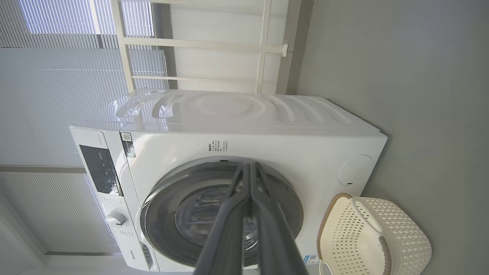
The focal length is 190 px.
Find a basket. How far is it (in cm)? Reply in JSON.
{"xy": [372, 241], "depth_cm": 55.4}
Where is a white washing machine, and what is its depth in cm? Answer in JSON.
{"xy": [167, 141], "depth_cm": 42.3}
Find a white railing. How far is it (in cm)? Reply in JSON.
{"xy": [260, 48], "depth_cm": 103.6}
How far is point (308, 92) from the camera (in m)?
1.003
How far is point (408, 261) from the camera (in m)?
0.333
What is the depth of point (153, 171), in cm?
45.9
